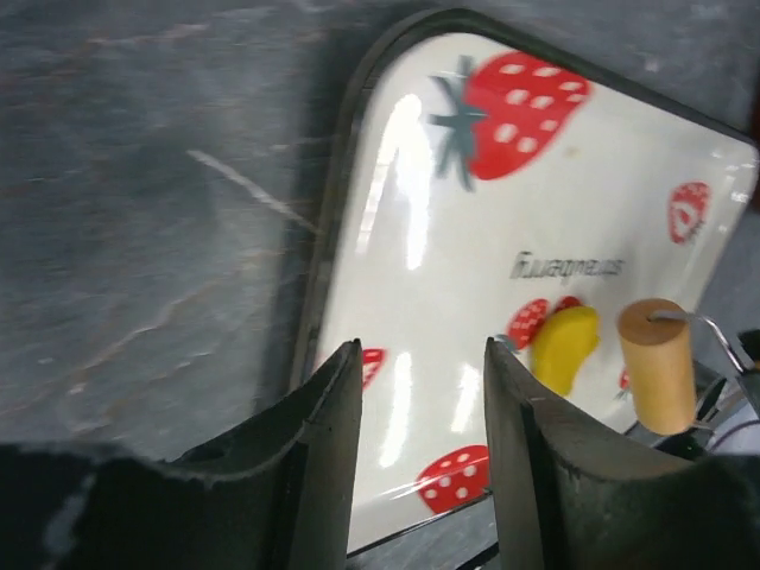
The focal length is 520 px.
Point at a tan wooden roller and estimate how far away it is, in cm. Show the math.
Position in the image: (654, 341)
Opposite edges: (627, 373), (691, 360)
Apparent size = sqrt((691 - 627)**2 + (373 - 360)**2) = 65 px
Actual size ~ 3.8 cm
Depth = focal length * actual size / apparent size = 520 * 3.8 / 65 = 30.4 cm
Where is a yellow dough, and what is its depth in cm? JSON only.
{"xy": [564, 343], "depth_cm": 32.2}
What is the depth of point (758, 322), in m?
0.612
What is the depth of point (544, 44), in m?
0.212
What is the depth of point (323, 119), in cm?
18.0
